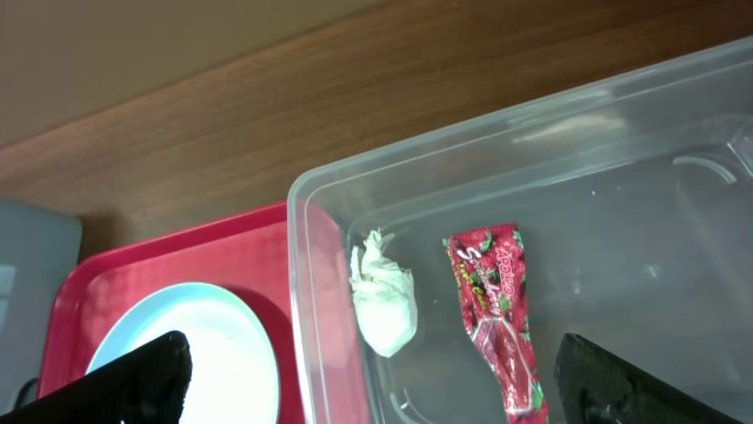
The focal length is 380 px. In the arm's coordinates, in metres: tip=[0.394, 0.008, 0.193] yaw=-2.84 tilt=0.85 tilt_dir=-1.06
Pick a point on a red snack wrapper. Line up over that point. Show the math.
Red snack wrapper: at (485, 251)
Spot straight below the gripper: (437, 364)
Error right in the image ≈ 0.041 m
Error up in the image ≈ 0.077 m
Image right, in the arm's axes = (cos(yaw), sin(yaw)) = (cos(-2.84), sin(-2.84)) = (-0.955, -0.297)
Image up, in the arm's axes = (-sin(yaw), cos(yaw)) = (0.297, -0.955)
Move = error right * image right + error up * image up = 0.041 * (-0.955, -0.297) + 0.077 * (0.297, -0.955) = (-0.016, -0.086) m
Goal = tip + move = (0.394, 0.008) + (-0.016, -0.086) = (0.378, -0.078) m
Distance to move = sqrt((-0.016)^2 + (-0.086)^2) = 0.087 m
Lined up before the move (within 0.02 m)? 0.087 >= 0.02, so no
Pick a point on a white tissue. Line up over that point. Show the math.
White tissue: at (380, 282)
Spot straight below the gripper: (437, 364)
Error right in the image ≈ -0.035 m
Error up in the image ≈ 0.055 m
Image right, in the arm's axes = (cos(yaw), sin(yaw)) = (cos(-2.84), sin(-2.84)) = (-0.955, -0.297)
Image up, in the arm's axes = (-sin(yaw), cos(yaw)) = (0.297, -0.955)
Move = error right * image right + error up * image up = -0.035 * (-0.955, -0.297) + 0.055 * (0.297, -0.955) = (0.050, -0.042) m
Goal = tip + move = (0.394, 0.008) + (0.050, -0.042) = (0.444, -0.034) m
Distance to move = sqrt(0.050^2 + (-0.042)^2) = 0.065 m
Lined up before the move (within 0.02 m)? 0.065 >= 0.02, so no
